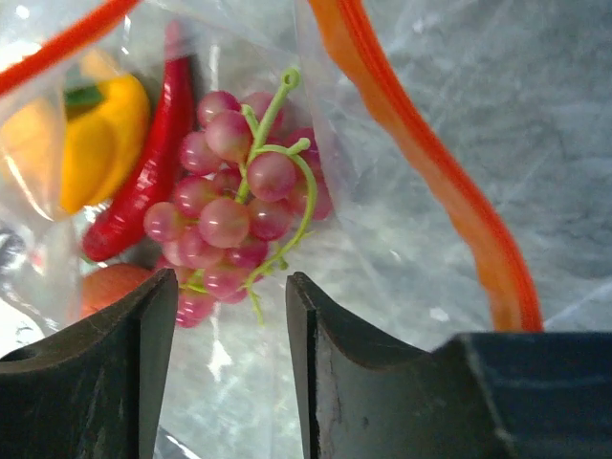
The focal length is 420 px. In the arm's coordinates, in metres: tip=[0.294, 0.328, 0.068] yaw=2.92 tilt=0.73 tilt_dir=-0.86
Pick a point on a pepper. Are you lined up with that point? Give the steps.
Pepper: pixel (114, 231)
Where the gripper would land if lowered straight down: (288, 237)
Gap right in the image ≈ -0.108 m
Gap up in the image ≈ -0.023 m
Image right, in the arm's axes = (cos(yaw), sin(yaw)) = (cos(2.92), sin(2.92)) = (-0.976, 0.220)
Image up, in the arm's axes = (-sin(yaw), cos(yaw)) = (-0.220, -0.976)
Move = gap right × image right + gap up × image up = -0.108 × (-0.976, 0.220) + (-0.023) × (-0.220, -0.976) = (0.110, -0.001) m
Target = tip + move = (0.294, 0.328) + (0.110, -0.001) = (0.404, 0.327) m
Length of the move = √(0.110² + (-0.001)²) = 0.110 m
Lined up (within 0.02 m)? 0.110 ≥ 0.02, so no
